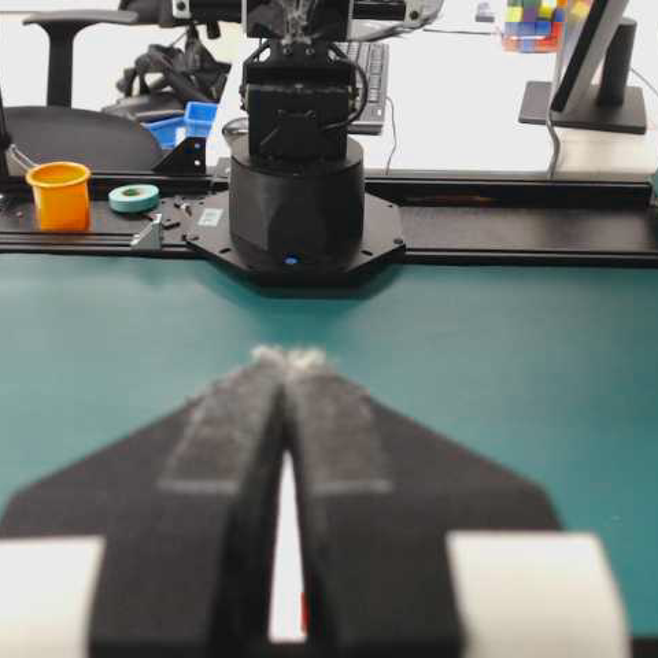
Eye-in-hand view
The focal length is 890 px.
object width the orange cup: 0.054 metres
